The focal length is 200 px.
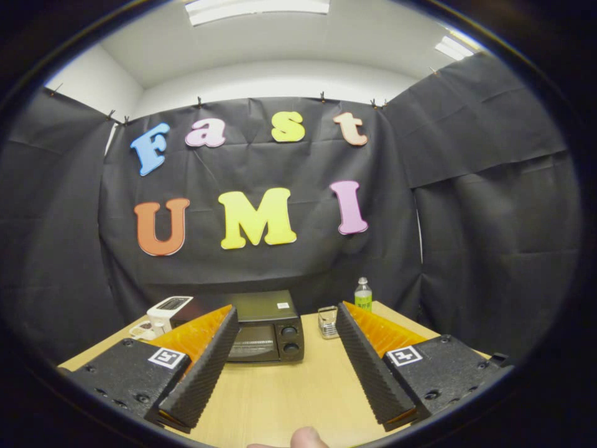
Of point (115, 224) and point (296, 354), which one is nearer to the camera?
point (296, 354)

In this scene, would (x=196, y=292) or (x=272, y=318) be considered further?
(x=196, y=292)

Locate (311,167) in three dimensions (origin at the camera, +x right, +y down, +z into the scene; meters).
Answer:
(0.069, -0.341, 1.040)

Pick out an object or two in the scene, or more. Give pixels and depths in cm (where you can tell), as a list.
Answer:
- small black toaster oven (267,333): 41.4 cm
- pale wooden table (282,392)

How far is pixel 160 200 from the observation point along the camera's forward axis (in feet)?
2.839

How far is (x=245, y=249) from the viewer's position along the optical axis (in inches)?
35.60

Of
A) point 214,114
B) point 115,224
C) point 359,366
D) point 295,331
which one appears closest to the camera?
point 359,366

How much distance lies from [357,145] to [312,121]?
315mm

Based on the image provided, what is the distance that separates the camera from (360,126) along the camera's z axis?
44.36 inches

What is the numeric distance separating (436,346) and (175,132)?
1.379 meters

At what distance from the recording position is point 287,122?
106.3 centimetres

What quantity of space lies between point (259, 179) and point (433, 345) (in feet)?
3.308

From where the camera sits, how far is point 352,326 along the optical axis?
0.104 metres

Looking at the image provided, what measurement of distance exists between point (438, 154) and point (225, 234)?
1186 mm

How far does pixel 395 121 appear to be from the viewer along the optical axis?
1.090 metres

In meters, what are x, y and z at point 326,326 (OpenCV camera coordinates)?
(0.094, 0.367, 0.563)

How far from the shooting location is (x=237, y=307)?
0.481m

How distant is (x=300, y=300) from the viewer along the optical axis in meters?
0.904
